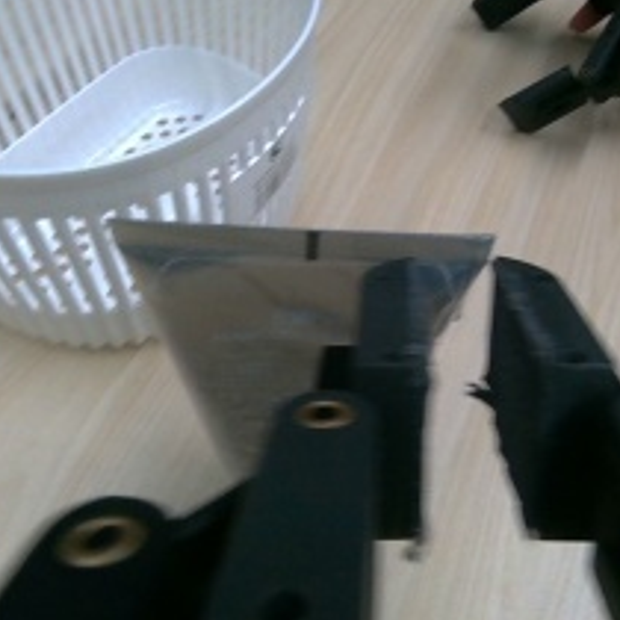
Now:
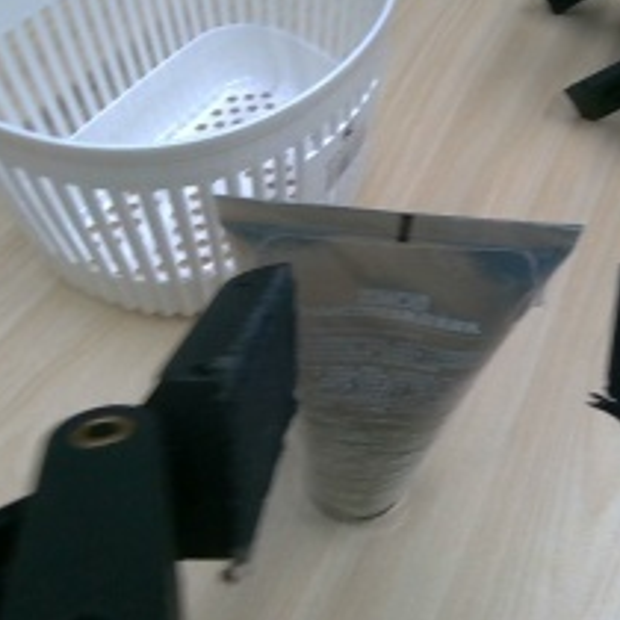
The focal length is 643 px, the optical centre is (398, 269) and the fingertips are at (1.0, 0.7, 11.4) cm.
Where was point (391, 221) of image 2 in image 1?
[296, 239]
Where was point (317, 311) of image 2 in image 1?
[229, 336]
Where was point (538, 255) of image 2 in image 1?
[453, 267]
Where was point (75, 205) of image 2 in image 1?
out of view
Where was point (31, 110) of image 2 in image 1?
out of view
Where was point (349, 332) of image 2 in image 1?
[267, 356]
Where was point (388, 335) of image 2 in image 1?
[307, 357]
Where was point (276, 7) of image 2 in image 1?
[204, 30]
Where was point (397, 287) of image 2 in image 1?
[310, 307]
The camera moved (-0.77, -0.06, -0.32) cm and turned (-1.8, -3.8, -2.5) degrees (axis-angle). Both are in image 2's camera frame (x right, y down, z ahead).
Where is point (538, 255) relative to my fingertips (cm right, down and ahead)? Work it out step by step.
In image 1: (453, 267)
Lens distortion: small
Corrected for the turn = (453, 267) rotated by (1.8, 3.8, 2.5) degrees = (497, 250)
Disparity in x = 497 - 538 = -41 px
Pixels from centre = 497 - 398 = 99 px
Depth = (focal length * move right - pixels from centre * move ahead) / disparity = (643 * (-0.77) - 99 * (-0.32)) / (-41) = (-495.11 - (-31.68)) / (-41) = -463.43 / (-41) = 11.3 cm
Right of the camera = (x - centre x) * depth / focal length = (538 - 398) * 11.3 / 643 = 2.5 cm
Down from the camera = (y - centre y) * depth / focal length = (255 - 269) * 11.3 / 643 = -0.2 cm
From the fingertips = (right, down, depth) - fingertips = (2.5, -0.2, 11.3) - (1.0, 0.7, 11.4) = (1.5, -0.9, -0.1) cm
Between the fingers? yes
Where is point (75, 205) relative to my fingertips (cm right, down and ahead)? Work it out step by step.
In image 1: out of view, so can't triangulate
Estimated depth: about 18.7 cm
Right of the camera = (x - centre x) * depth / focal length = (75 - 398) * 18.7 / 643 = -9.4 cm
Down from the camera = (y - centre y) * depth / focal length = (205 - 269) * 18.7 / 643 = -1.9 cm
From the fingertips = (right, down, depth) - fingertips = (-9.4, -1.9, 18.7) - (1.0, 0.7, 11.4) = (-10.4, -2.6, 7.3) cm
Between the fingers? no
